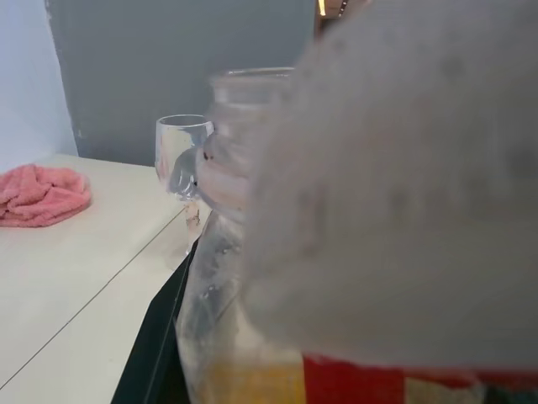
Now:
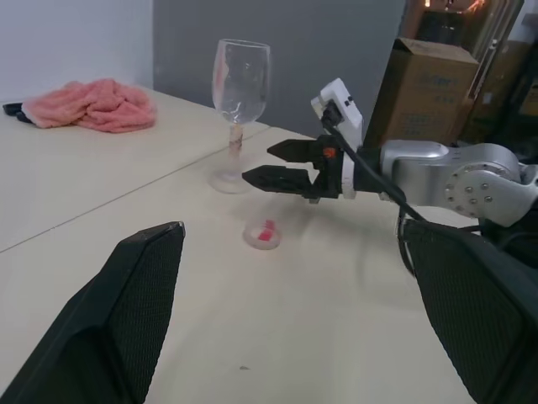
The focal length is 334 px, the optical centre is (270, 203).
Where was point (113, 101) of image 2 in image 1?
[39, 190]
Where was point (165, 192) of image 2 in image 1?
[126, 292]
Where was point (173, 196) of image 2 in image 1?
[137, 296]
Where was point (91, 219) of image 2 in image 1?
[46, 358]
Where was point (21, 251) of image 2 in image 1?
out of view
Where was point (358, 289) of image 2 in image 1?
hidden
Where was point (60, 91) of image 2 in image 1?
out of view
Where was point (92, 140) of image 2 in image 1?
[23, 242]
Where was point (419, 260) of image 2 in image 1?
on the gripper
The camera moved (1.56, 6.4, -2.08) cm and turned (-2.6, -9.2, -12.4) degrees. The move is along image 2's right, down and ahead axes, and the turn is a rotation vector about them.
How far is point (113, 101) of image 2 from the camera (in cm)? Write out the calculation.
In image 1: (39, 190)
Lens distortion: small
Without the rotation = (39, 190) rotated by (2.6, 9.2, 12.4) degrees = (118, 137)
Parallax in y = 137 − 101 = 36 px
Pixels from centre = 137 − 203 = -66 px
Depth = (focal length × move down − pixels from centre × move ahead) / parallax = (334 × 6.4 − (-66) × (-2.08)) / 36 = (2137.6 − 137.28) / 36 = 2000.32 / 36 = 55.6 cm
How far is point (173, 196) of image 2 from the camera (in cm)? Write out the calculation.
In image 1: (137, 296)
Lens distortion: small
Without the rotation = (137, 296) rotated by (2.6, 9.2, 12.4) degrees = (183, 252)
Parallax in y = 252 − 196 = 56 px
Pixels from centre = 252 − 203 = 49 px
Depth = (focal length × move down − pixels from centre × move ahead) / parallax = (334 × 6.4 − 49 × (-2.08)) / 56 = (2137.6 − (-101.92)) / 56 = 2239.52 / 56 = 40.0 cm
